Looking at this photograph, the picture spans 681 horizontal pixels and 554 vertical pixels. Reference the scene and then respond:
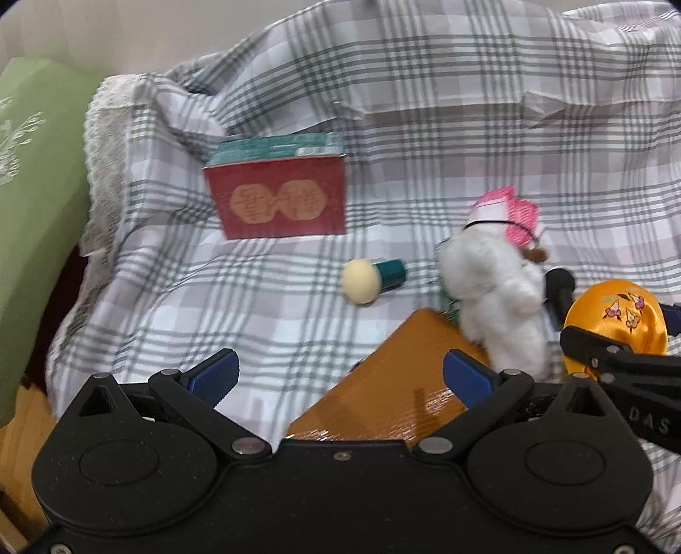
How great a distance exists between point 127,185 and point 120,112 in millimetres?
90

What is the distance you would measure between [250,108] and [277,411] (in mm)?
298

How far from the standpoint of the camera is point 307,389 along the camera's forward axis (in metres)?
0.218

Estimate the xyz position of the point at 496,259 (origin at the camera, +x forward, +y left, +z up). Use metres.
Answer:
(0.174, -0.090, 0.012)

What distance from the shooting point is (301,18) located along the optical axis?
23.9cm

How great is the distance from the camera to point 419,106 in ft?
0.948

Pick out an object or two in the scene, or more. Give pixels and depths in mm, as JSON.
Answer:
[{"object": "red box", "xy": [279, 198], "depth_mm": 300}]

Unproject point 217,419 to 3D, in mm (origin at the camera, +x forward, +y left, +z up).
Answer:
(68, 31, -34)

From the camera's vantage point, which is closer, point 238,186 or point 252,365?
point 252,365

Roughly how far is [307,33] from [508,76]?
0.208 metres

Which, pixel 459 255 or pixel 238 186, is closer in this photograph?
pixel 459 255

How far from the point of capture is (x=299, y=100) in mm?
305

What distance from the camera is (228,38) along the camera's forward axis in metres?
0.294

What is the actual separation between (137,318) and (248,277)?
12.1 cm

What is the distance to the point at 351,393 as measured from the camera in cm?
20.0

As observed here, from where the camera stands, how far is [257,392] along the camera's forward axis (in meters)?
0.222

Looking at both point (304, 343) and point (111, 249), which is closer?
point (304, 343)

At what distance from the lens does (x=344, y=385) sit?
0.672 feet
